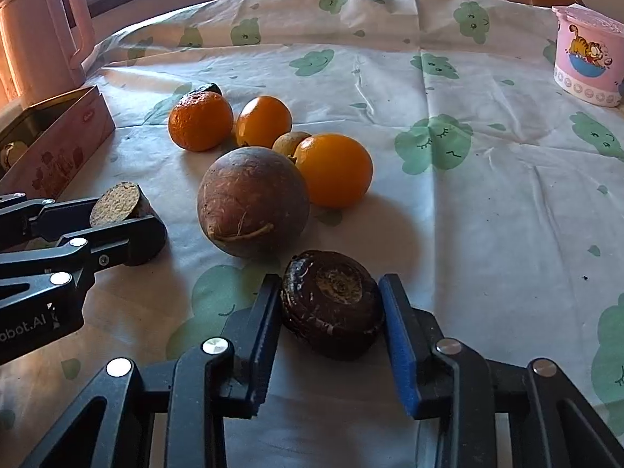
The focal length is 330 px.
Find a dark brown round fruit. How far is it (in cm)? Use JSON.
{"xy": [251, 199], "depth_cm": 11.8}
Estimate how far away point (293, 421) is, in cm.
9.2
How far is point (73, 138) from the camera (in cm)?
21.3
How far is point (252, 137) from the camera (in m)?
0.19
